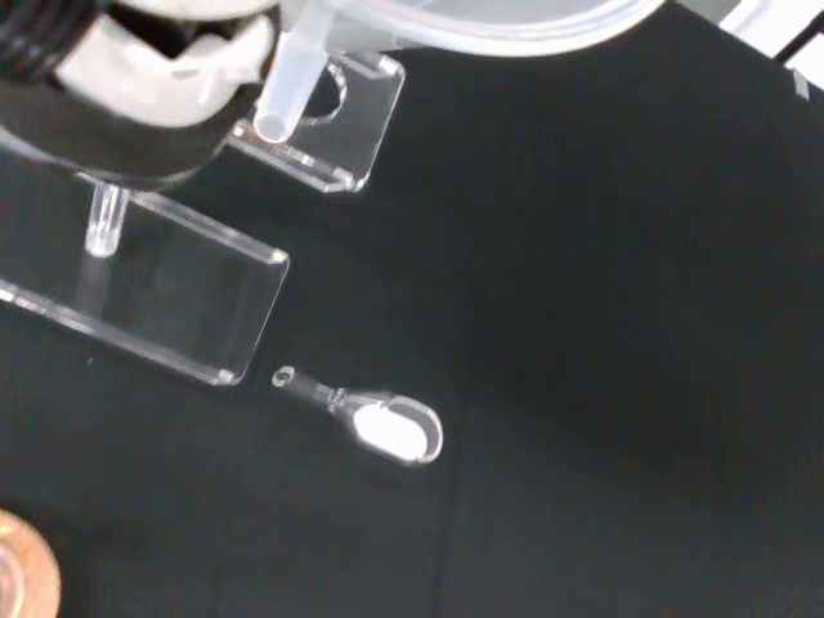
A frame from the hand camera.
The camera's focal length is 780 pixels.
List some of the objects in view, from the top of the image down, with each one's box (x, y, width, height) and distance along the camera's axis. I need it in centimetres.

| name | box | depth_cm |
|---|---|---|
| clear acrylic stand | [228, 53, 178, 140] | 54.9 |
| clear acrylic stand | [0, 154, 288, 231] | 45.0 |
| clear plastic scoop | [272, 367, 172, 99] | 46.8 |
| round wooden object | [0, 510, 61, 108] | 34.0 |

